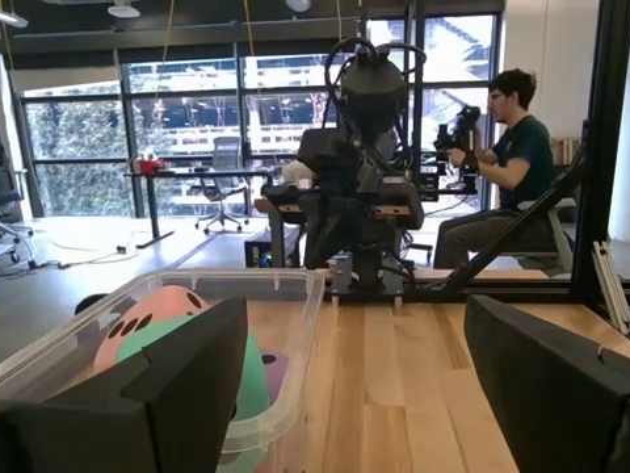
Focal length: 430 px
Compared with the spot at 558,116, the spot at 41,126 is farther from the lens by 73 cm.
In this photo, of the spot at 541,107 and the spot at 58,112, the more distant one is the spot at 58,112.
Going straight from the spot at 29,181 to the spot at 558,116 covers 547 cm.
